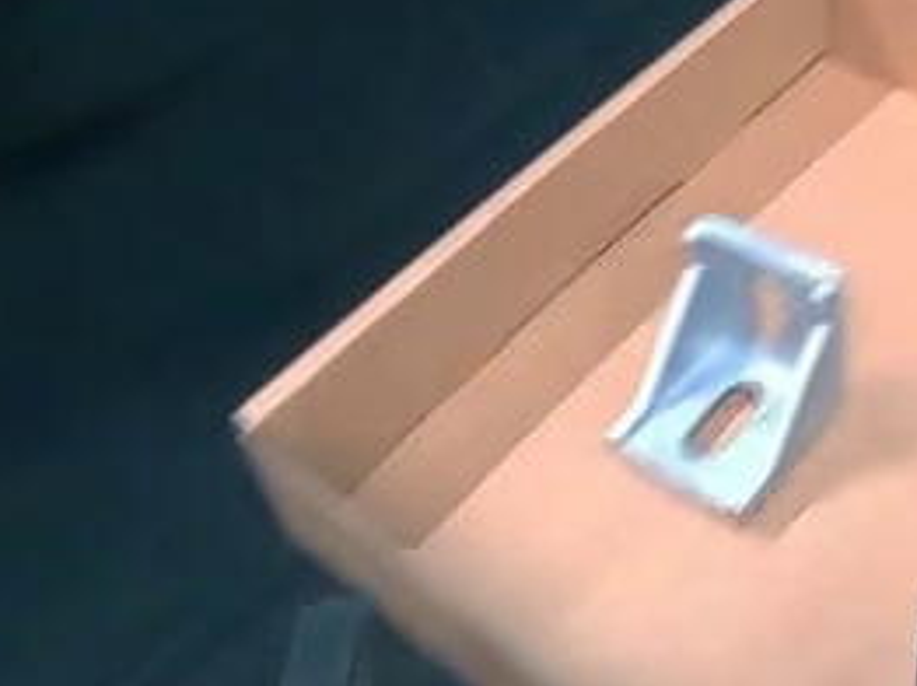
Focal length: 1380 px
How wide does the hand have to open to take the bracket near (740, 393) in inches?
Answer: about 1.6 inches
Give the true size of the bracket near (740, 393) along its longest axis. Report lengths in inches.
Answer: about 2.2 inches
